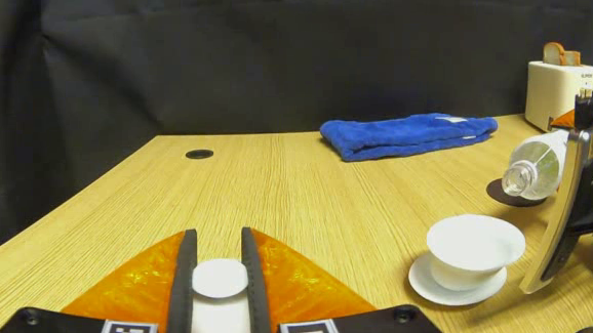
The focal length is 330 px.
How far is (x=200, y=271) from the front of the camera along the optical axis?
0.119 m

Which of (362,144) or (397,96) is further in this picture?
(397,96)

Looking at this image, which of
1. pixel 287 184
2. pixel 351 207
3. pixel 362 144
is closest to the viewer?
pixel 351 207

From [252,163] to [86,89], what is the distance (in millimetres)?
416

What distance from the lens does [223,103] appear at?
689 millimetres

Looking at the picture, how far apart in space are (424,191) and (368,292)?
226 millimetres

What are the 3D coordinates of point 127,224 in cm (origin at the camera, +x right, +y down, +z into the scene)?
(-19.2, 8.8, 35.0)

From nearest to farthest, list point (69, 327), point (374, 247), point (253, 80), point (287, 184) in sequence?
1. point (69, 327)
2. point (374, 247)
3. point (287, 184)
4. point (253, 80)

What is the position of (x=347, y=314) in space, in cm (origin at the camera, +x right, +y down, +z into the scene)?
(2.0, 5.6, 9.9)

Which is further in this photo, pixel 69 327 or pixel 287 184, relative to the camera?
pixel 287 184

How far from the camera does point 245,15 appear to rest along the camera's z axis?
588mm

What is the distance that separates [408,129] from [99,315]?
61.9cm

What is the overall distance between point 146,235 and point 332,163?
34.0 centimetres

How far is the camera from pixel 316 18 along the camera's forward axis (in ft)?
1.953

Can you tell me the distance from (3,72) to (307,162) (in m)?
0.582

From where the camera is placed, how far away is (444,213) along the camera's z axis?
37.9cm

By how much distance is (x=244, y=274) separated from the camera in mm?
120

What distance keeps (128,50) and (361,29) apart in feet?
1.659

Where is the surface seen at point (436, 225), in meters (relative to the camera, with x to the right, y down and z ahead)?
(0.122, 0.063, 0.263)

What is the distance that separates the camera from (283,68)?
2.129 feet

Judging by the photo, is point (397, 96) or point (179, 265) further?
point (397, 96)

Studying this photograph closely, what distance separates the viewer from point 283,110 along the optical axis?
698 millimetres

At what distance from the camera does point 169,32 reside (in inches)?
23.47
